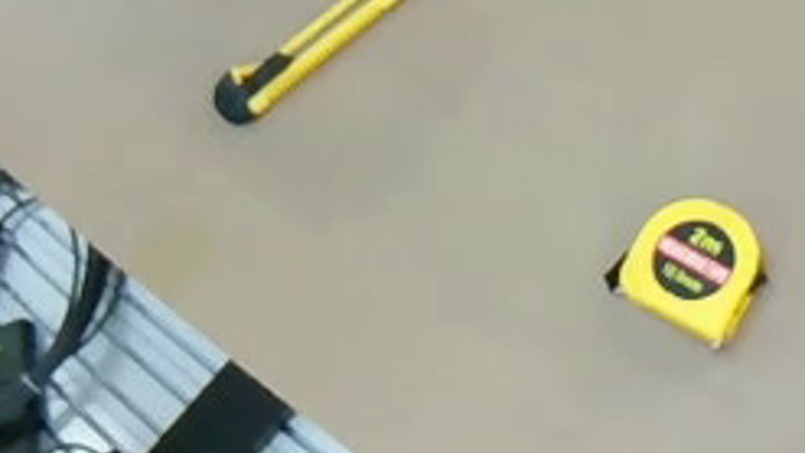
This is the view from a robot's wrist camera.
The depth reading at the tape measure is 53.4cm.
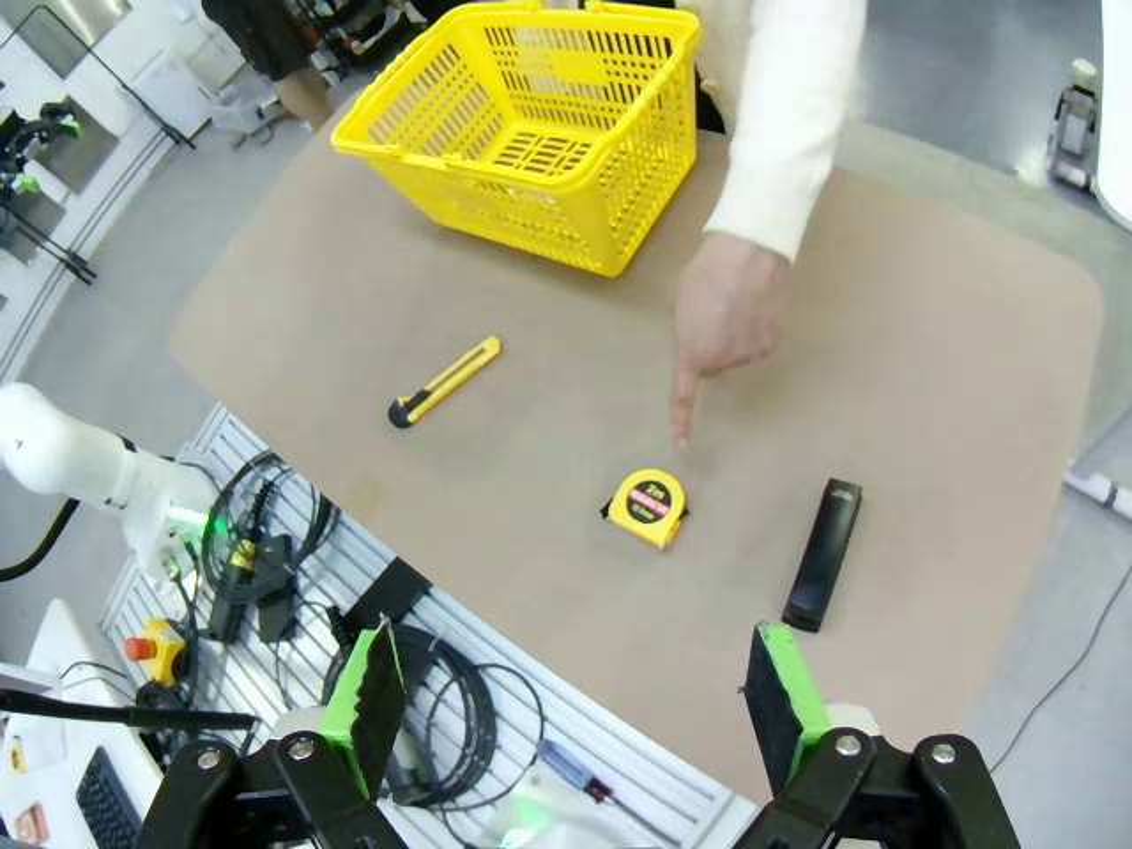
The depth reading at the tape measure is 53.3cm.
